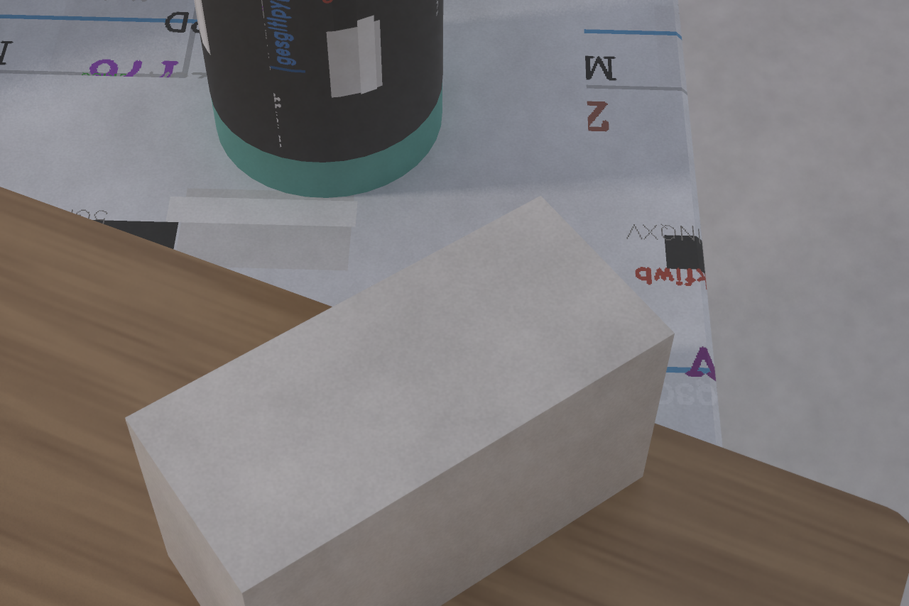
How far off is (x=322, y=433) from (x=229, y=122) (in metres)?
0.140

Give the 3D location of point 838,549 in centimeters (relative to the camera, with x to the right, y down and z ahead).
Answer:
(9.2, 5.9, 35.0)

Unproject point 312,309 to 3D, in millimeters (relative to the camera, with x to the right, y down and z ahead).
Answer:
(-38, 2, 392)

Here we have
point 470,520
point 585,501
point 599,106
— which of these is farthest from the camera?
point 599,106

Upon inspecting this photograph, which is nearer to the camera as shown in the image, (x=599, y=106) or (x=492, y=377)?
(x=492, y=377)

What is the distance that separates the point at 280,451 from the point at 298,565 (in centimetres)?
2.5

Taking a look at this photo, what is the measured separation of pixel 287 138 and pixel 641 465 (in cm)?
13.1

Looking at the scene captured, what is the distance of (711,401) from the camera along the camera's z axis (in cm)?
37.6

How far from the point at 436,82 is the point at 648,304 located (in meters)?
0.087

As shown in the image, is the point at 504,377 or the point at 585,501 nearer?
the point at 504,377

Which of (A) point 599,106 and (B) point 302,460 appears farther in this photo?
(A) point 599,106

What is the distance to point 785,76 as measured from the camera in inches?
62.13

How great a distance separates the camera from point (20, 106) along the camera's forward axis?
437 millimetres

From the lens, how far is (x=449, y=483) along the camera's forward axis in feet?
0.976

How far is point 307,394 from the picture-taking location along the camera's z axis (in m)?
0.303

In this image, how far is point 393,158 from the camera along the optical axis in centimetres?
41.3

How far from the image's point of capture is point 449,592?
33.8 cm

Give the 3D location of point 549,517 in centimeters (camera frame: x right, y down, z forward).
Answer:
(2.2, 5.1, 34.3)

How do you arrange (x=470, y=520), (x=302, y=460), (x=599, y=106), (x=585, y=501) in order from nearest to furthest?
(x=302, y=460) < (x=470, y=520) < (x=585, y=501) < (x=599, y=106)

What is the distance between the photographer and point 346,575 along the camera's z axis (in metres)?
0.298

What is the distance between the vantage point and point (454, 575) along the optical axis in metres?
0.332

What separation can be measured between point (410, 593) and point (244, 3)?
0.495 ft

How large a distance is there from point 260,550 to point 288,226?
0.147 m
